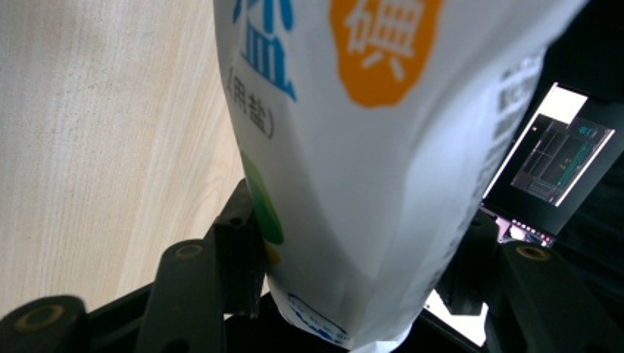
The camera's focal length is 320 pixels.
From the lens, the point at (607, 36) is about 80 cm away.
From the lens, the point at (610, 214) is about 111 cm away.
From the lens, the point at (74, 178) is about 17 cm away.
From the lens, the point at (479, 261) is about 8 cm away.
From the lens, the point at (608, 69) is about 79 cm away.
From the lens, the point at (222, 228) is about 8 cm away.
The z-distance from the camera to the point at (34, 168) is 15 cm.
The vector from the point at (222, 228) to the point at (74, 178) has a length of 14 cm.
